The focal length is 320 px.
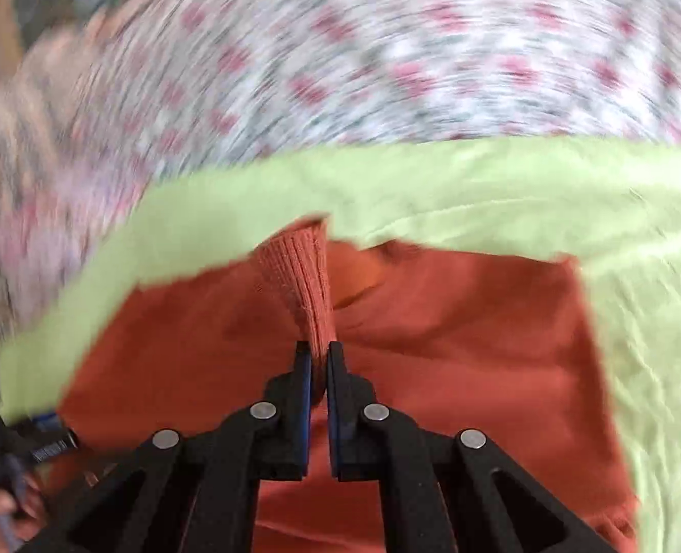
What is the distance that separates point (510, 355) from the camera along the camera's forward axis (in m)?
0.18

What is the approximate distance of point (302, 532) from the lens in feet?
0.43

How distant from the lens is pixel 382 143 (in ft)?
1.29

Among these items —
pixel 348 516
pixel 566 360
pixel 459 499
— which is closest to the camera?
pixel 459 499

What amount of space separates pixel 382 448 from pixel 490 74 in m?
0.42

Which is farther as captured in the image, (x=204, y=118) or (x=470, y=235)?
(x=204, y=118)

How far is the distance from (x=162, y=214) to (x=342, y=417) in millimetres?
505

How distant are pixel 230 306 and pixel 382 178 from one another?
0.23 m

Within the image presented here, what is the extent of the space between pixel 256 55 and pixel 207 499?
47.0 centimetres

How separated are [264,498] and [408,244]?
0.23m

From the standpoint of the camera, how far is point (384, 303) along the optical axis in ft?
0.83

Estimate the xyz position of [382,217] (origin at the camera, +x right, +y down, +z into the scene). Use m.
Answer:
(0.044, -0.063, 0.330)

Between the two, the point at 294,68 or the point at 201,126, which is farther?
the point at 201,126

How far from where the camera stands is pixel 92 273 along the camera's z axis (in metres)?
0.41

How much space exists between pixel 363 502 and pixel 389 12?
46.7 centimetres

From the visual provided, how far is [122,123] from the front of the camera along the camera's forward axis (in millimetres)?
470

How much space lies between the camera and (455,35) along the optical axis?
0.940 feet

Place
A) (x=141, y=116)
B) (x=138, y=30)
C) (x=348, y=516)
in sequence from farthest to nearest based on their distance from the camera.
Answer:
(x=141, y=116) > (x=138, y=30) > (x=348, y=516)

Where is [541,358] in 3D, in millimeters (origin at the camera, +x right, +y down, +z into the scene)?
(133, 53, 173)

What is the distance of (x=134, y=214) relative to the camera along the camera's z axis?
0.50 meters

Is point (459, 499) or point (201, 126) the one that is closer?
point (459, 499)

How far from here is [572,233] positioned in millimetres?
237

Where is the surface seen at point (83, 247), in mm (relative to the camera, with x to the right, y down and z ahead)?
(-516, -58, 484)
